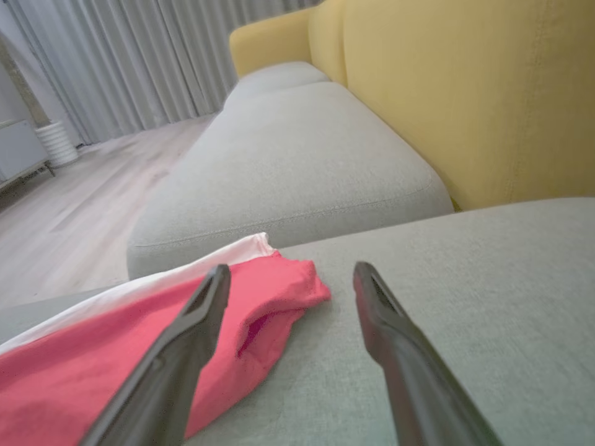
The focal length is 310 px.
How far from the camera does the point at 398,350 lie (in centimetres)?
7.5

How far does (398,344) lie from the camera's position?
0.249ft

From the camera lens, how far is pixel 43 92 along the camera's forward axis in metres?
2.965

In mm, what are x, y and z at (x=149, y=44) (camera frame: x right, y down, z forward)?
(-1436, -1735, 3017)

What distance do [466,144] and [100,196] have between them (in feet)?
6.424

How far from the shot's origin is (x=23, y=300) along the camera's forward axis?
1025 millimetres

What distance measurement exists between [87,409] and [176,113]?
3.617 metres

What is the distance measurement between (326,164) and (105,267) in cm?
98.6

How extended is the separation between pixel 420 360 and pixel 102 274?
1.237 m

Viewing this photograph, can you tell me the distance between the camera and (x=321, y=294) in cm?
22.8

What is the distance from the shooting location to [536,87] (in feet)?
1.235

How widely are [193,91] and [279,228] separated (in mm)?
3271

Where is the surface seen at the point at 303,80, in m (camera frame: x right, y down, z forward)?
(0.026, -0.671, 1.498)

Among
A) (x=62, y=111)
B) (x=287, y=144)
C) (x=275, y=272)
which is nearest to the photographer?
(x=275, y=272)

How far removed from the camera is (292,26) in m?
2.296

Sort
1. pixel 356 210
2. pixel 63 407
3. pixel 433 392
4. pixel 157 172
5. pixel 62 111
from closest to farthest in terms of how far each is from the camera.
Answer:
1. pixel 433 392
2. pixel 63 407
3. pixel 356 210
4. pixel 157 172
5. pixel 62 111

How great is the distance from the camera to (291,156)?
589mm

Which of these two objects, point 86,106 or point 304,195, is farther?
point 86,106

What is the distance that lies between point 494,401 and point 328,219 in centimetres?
33.0

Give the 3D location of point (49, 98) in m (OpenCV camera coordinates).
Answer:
(-2.495, -1.257, 3.024)

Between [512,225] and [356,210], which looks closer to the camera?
[512,225]

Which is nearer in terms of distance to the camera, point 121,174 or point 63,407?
point 63,407

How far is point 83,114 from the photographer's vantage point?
3.247m
